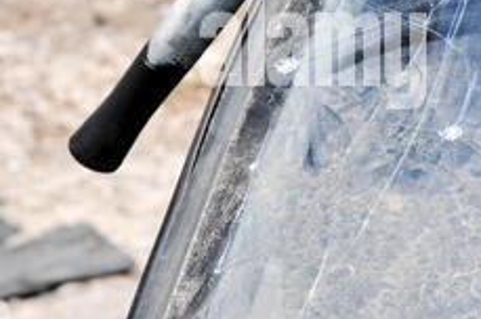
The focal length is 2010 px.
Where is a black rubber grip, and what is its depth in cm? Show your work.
Location: (124, 114)
Edges: (82, 164), (164, 66)
Apparent size = √((164 - 82)² + (164 - 66)²) = 128 px
True size ≈ 10.4 cm
Distance from the camera = focal length · true size / apparent size = 2010 · 10.4 / 128 = 163.3 cm
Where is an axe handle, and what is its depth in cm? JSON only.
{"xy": [196, 19], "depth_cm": 158.0}
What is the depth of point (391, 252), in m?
1.440
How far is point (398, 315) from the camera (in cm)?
141.1
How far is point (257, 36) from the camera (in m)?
1.562
